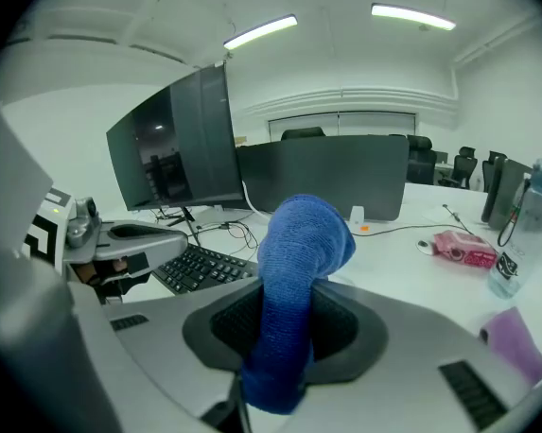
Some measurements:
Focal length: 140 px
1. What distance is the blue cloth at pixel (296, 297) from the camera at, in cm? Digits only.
8.5
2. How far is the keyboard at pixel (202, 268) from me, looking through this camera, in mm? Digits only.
282
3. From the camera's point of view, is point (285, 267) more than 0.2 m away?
No
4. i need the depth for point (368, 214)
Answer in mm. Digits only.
366
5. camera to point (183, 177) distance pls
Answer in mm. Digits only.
396
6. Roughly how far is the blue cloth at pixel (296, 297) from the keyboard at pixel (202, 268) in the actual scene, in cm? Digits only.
26.0
